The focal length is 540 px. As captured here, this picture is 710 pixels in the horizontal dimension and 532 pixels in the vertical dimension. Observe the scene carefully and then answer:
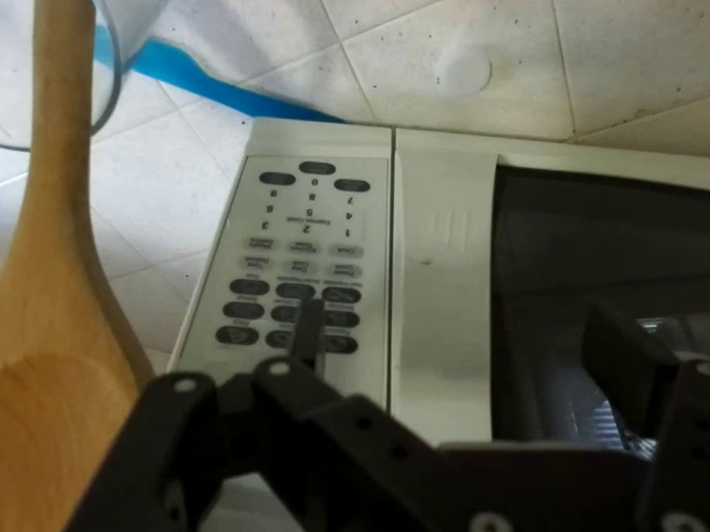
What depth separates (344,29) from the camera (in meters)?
0.291

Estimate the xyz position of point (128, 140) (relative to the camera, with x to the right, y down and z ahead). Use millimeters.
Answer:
(-147, -81, 351)

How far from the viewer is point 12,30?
30.0 cm

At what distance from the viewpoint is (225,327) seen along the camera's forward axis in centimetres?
20.4

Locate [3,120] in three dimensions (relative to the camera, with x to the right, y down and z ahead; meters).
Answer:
(-0.222, -0.092, 0.341)

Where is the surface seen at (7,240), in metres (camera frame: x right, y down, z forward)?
(-0.273, -0.020, 0.426)

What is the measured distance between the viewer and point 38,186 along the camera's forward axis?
148 millimetres

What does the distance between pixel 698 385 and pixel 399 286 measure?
0.130 metres

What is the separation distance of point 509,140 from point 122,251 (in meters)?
0.304

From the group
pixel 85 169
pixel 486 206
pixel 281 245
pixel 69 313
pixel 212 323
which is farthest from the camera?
pixel 486 206

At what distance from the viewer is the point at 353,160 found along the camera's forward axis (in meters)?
0.284

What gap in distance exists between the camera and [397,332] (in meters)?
0.213

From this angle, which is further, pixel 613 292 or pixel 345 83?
pixel 345 83

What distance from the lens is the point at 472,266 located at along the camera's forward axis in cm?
23.8

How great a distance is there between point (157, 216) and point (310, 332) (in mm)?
299

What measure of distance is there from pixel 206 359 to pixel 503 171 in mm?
185

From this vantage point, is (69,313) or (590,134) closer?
(69,313)

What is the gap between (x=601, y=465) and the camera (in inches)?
3.59

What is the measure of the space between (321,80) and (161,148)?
119mm

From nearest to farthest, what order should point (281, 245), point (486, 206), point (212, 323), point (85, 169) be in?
point (85, 169), point (212, 323), point (281, 245), point (486, 206)

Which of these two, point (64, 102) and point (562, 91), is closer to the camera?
point (64, 102)

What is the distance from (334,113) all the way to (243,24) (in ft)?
0.232

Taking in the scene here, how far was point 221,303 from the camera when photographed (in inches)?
8.34
